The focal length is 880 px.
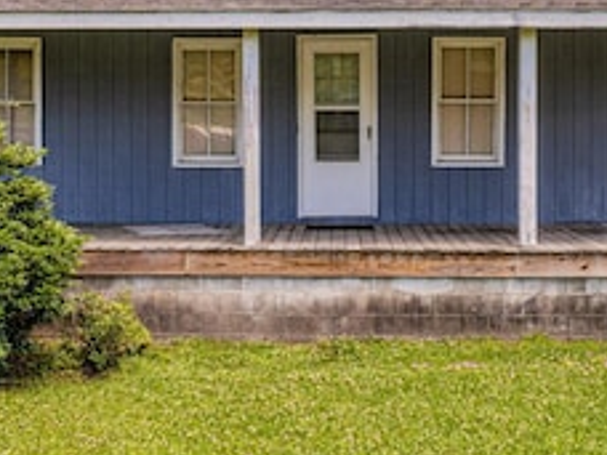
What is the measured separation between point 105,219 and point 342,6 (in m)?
3.55

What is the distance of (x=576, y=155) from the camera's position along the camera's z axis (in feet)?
30.4

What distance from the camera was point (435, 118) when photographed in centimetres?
919

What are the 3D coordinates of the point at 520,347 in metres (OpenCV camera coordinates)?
(1.77, 0.95, 7.31)

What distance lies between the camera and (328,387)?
627 centimetres

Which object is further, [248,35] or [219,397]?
[248,35]

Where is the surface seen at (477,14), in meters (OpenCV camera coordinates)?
(1.53, -1.87, 7.52)

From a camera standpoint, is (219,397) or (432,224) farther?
(432,224)

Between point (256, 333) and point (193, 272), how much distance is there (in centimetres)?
75

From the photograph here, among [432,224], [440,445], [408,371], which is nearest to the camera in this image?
[440,445]

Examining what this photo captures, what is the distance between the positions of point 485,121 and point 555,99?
762 mm

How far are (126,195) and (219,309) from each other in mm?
2434

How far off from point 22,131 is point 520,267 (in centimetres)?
538

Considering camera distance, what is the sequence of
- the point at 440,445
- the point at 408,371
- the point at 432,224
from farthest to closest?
1. the point at 432,224
2. the point at 408,371
3. the point at 440,445

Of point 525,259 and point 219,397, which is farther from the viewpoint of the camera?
point 525,259

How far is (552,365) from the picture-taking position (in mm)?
6731

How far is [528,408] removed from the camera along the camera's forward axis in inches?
227

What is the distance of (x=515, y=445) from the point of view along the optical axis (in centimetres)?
514

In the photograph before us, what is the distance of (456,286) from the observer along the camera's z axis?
24.5 feet

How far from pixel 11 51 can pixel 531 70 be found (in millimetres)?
5417

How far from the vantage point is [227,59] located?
9.20 meters

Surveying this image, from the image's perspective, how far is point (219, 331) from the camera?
7.55 m

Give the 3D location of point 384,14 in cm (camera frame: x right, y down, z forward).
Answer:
(71, -187, 751)
